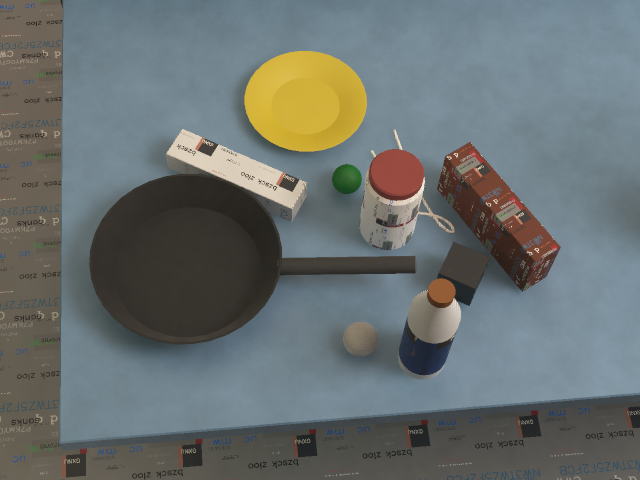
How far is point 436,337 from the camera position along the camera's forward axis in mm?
1274

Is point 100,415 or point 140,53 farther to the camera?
point 140,53

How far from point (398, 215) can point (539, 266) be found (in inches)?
7.39

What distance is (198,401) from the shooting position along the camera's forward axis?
136.5 centimetres

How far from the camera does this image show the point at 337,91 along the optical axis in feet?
5.192

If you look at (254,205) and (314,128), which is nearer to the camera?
(254,205)

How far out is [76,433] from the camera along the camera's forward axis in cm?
134.1

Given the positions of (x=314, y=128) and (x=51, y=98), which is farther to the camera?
(x=51, y=98)

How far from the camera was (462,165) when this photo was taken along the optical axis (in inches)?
56.65

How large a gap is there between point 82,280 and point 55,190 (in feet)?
2.894

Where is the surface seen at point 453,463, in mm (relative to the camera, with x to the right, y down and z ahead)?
(241, 404, 2037)

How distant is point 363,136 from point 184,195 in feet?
0.866

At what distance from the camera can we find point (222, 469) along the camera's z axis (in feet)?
6.613

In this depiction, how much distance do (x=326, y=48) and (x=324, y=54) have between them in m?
0.030

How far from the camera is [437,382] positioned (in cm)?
138.8

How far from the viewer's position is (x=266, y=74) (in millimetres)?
1582

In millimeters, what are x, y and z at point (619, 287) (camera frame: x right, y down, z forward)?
(388, 62, 1460)
